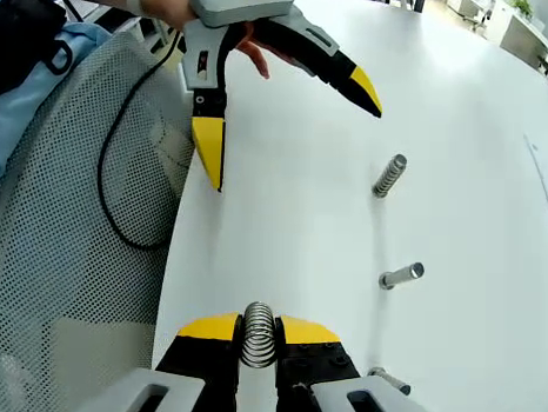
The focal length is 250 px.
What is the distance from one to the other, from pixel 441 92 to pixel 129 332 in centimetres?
54.1

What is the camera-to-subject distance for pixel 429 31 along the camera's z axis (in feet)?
1.341

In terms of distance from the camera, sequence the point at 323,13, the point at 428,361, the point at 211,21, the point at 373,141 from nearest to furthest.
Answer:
the point at 211,21 < the point at 428,361 < the point at 373,141 < the point at 323,13

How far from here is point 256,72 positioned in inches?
12.70

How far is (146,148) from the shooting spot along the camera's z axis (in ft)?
0.802

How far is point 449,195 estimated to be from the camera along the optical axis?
0.774 feet

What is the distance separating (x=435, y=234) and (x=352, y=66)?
7.23 inches

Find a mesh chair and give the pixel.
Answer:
(66, 286)

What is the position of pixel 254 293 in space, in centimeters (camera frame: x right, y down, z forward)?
(-1.6, 7.6, 20.5)

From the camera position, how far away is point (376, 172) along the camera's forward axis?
0.250 m

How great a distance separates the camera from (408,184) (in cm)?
24.3

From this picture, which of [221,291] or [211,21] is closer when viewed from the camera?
[211,21]

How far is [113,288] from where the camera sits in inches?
7.84

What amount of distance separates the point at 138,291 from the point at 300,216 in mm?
185

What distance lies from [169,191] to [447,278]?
0.319 meters

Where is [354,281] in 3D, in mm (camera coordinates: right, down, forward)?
(72, 67, 206)

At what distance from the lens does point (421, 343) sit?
7.01 inches

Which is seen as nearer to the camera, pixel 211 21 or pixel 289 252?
pixel 211 21
